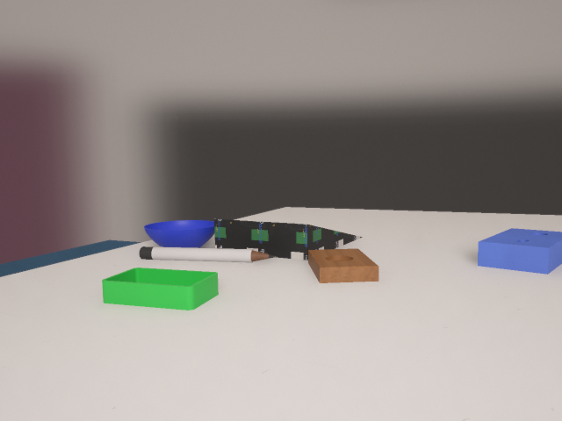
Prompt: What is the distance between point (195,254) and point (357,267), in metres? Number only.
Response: 0.175

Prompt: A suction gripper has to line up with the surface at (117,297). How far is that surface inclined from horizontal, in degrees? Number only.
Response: 90

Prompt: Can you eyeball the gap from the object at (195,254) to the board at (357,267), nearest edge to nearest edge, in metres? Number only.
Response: 0.032

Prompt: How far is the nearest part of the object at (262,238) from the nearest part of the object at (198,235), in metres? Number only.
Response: 0.009

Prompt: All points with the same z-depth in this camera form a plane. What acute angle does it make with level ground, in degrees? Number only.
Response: 84

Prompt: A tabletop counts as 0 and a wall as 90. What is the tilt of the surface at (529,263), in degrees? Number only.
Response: 90

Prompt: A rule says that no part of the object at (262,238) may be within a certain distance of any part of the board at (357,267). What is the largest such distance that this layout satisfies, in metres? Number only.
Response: 0.014

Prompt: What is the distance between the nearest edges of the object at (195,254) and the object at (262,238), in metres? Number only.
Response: 0.025

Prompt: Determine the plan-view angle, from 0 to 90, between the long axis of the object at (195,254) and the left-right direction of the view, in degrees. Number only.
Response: 13

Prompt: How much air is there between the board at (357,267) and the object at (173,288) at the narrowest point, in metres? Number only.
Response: 0.084

